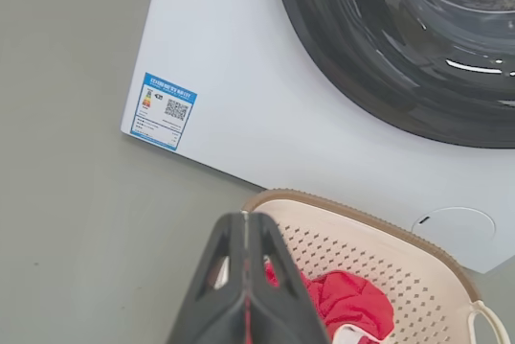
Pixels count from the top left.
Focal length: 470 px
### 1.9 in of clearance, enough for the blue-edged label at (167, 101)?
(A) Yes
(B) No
B

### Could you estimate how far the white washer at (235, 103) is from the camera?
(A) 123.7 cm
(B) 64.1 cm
B

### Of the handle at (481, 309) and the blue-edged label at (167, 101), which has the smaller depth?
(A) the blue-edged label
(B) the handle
B

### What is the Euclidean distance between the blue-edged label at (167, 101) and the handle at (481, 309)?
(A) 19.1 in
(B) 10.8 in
A

